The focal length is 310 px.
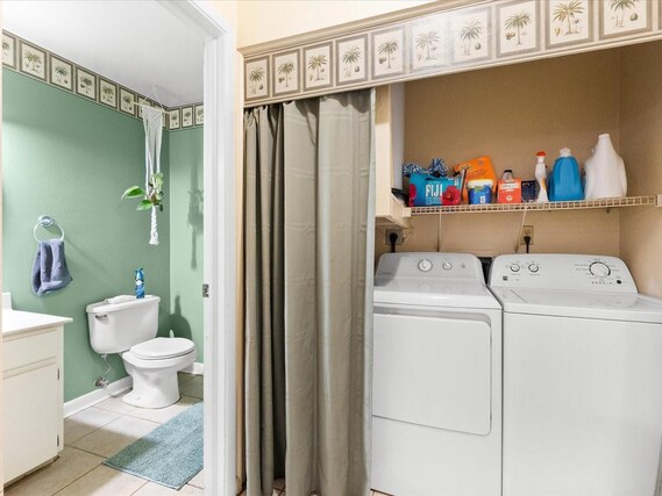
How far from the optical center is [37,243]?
2147 millimetres

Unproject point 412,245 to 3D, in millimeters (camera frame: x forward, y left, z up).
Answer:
(2170, -573, 15)

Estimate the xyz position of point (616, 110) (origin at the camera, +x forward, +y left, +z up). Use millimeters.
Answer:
(1737, -1641, 788)

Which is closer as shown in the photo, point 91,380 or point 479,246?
point 479,246

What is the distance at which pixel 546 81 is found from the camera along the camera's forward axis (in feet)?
6.10

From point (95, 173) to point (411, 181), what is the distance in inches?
92.2

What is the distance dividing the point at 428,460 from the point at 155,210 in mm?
2718

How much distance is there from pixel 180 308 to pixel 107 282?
2.13ft

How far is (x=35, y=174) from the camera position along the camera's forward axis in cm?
212

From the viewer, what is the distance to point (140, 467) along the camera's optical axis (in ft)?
5.64

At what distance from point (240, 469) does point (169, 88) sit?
9.40ft

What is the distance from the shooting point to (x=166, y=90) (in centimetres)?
277

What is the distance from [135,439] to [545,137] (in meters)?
3.10

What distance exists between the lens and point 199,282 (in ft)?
9.69

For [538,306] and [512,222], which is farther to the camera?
[512,222]

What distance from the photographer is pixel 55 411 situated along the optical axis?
1.75 m

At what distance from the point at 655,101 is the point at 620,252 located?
2.63ft

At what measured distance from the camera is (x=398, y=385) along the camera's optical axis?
138 cm

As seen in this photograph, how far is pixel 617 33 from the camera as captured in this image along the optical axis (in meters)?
0.99

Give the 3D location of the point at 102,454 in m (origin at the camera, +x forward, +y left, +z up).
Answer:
(1.84, 1.28, -1.17)

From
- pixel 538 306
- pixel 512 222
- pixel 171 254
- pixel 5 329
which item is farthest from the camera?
pixel 171 254

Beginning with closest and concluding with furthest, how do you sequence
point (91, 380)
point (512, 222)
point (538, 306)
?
point (538, 306) → point (512, 222) → point (91, 380)
